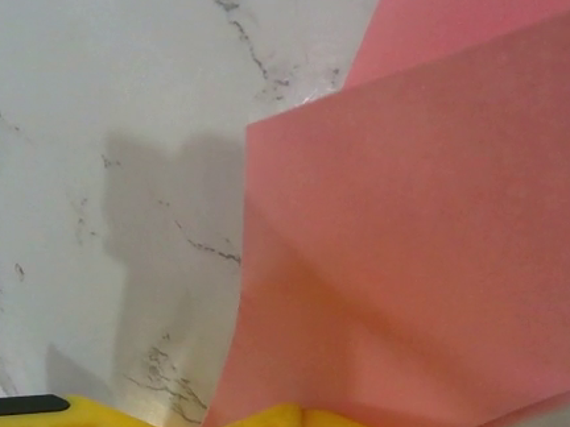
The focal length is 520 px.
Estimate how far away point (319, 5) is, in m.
0.080
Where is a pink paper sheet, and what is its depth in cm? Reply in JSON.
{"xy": [482, 229], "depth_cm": 7.0}
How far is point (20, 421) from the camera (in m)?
0.110
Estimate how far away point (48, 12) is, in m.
0.120
